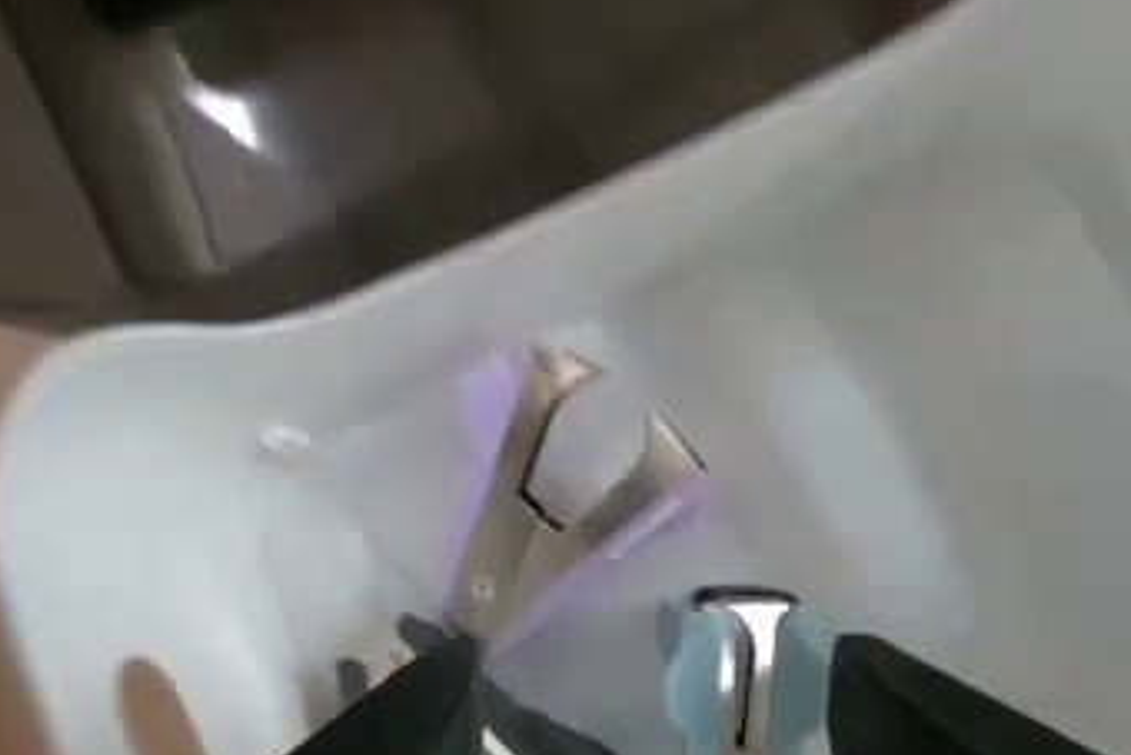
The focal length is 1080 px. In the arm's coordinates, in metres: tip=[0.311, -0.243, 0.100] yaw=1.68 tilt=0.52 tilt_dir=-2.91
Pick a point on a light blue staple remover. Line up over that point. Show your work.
Light blue staple remover: pixel (743, 640)
Where the gripper would land: (660, 672)
Error right in the picture ≈ 0.014 m
Error up in the picture ≈ 0.006 m
Picture right, in the arm's axes = (cos(yaw), sin(yaw)) = (cos(1.68), sin(1.68)) = (-0.109, 0.994)
Picture up, in the arm's axes = (-sin(yaw), cos(yaw)) = (-0.994, -0.109)
Move = error right × picture right + error up × picture up = 0.014 × (-0.109, 0.994) + 0.006 × (-0.994, -0.109) = (-0.007, 0.013) m
Target = tip + move = (0.311, -0.243) + (-0.007, 0.013) = (0.304, -0.230) m
Length of the move = √((-0.007)² + 0.013²) = 0.015 m
Already lined up (within 0.02 m)? 0.015 < 0.02, so yes
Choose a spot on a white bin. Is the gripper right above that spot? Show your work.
White bin: pixel (1129, 387)
Where the gripper would land: (660, 672)
Error right in the picture ≈ 0.091 m
Error up in the picture ≈ 0.054 m
Picture right, in the arm's axes = (cos(yaw), sin(yaw)) = (cos(1.68), sin(1.68)) = (-0.109, 0.994)
Picture up, in the arm's axes = (-sin(yaw), cos(yaw)) = (-0.994, -0.109)
Move = error right × picture right + error up × picture up = 0.091 × (-0.109, 0.994) + 0.054 × (-0.994, -0.109) = (-0.064, 0.085) m
Target = tip + move = (0.311, -0.243) + (-0.064, 0.085) = (0.247, -0.158) m
Length of the move = √((-0.064)² + 0.085²) = 0.106 m
Lined up (within 0.02 m)? 0.106 ≥ 0.02, so no
